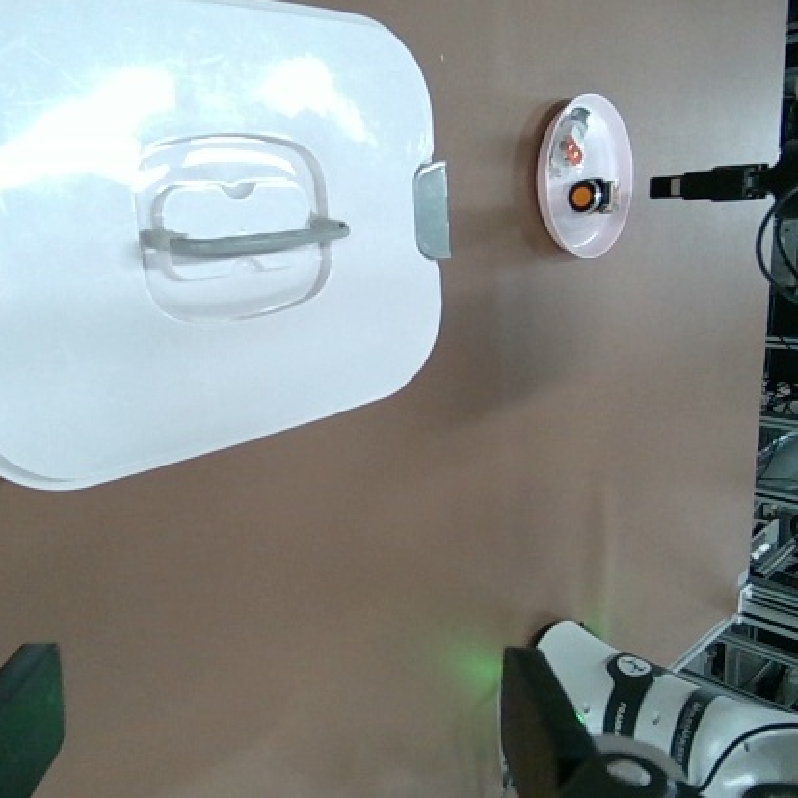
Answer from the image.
> What distance is the box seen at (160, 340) from the robot's fingertips? (Unit: cm) Roughly is fine.
About 25 cm.
